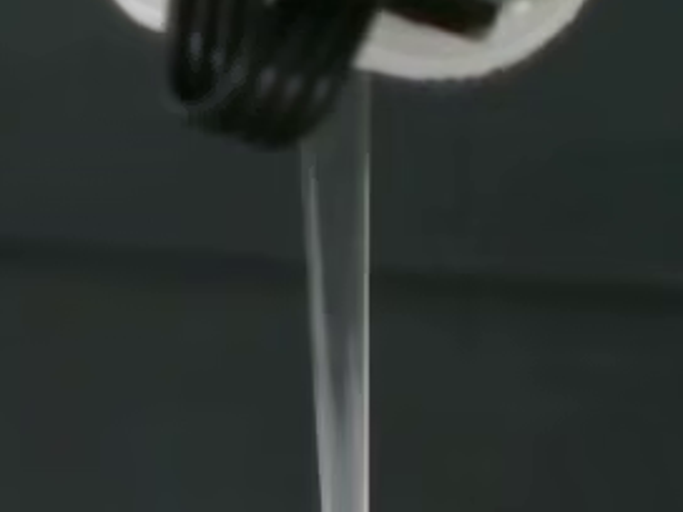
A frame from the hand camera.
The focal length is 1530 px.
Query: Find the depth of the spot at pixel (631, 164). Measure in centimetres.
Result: ~60.2 cm
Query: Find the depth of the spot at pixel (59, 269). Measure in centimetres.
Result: ~56.2 cm
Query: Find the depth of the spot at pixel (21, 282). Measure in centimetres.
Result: ~55.8 cm
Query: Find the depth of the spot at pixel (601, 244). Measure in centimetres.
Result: ~57.0 cm
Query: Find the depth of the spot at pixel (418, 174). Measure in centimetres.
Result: ~59.9 cm
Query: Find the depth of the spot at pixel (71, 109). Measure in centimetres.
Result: ~63.0 cm
